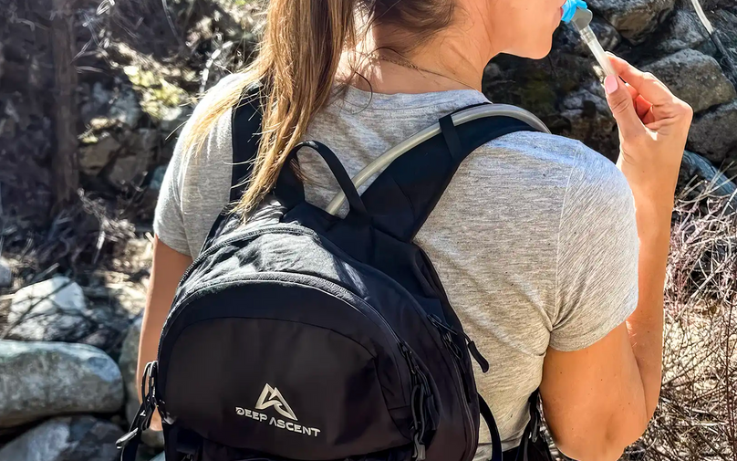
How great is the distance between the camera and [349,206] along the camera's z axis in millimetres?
1156

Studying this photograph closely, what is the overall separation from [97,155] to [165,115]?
0.72 metres

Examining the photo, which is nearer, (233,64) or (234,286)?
(234,286)

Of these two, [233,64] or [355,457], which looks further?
[233,64]

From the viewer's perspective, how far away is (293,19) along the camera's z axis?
1.28m

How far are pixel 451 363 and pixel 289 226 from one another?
0.22 meters

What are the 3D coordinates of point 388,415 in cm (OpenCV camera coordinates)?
(2, 18, 105)

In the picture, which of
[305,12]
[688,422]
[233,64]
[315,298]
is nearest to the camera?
[315,298]

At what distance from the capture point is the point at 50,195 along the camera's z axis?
9.89 m

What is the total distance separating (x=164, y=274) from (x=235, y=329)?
0.46 m

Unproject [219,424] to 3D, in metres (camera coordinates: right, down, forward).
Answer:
(-0.15, 0.19, 1.10)

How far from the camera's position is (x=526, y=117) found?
1.17 metres

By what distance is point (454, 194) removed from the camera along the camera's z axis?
1130 mm

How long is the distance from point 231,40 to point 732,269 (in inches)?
246

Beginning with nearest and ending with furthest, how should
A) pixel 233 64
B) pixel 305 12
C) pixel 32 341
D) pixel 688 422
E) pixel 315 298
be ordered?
pixel 315 298
pixel 305 12
pixel 688 422
pixel 32 341
pixel 233 64

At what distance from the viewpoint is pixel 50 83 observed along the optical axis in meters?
10.5

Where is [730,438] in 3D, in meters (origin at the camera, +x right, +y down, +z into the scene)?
(1.24, 0.71, 3.77)

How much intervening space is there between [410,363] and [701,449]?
3.19m

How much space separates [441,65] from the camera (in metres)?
1.26

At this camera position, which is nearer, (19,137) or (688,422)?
(688,422)

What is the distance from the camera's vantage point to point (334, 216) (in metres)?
1.17

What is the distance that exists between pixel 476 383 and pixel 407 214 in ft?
0.65

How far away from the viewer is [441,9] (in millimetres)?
1239
